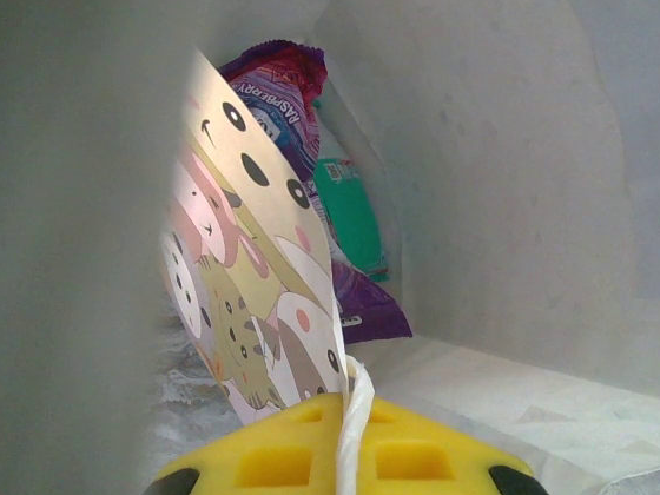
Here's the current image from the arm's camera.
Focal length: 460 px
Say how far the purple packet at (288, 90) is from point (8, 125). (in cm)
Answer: about 20 cm
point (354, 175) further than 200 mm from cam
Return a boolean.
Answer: true
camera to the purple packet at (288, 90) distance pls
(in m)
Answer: about 0.19 m
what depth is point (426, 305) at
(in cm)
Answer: about 30 cm
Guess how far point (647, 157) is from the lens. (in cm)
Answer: about 15 cm
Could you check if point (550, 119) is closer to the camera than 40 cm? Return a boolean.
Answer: true
